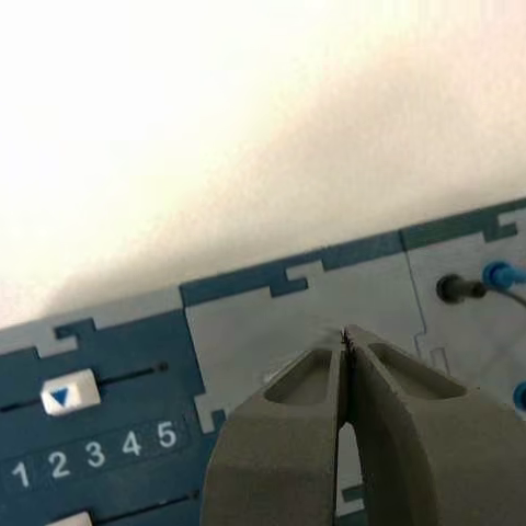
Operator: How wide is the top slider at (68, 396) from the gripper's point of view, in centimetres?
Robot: That'd be about 1.5 centimeters.
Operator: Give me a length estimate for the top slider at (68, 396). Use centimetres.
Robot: It measures roughly 2.2 centimeters.
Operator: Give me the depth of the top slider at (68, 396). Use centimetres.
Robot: The camera is 19.0 centimeters from the top slider at (68, 396).
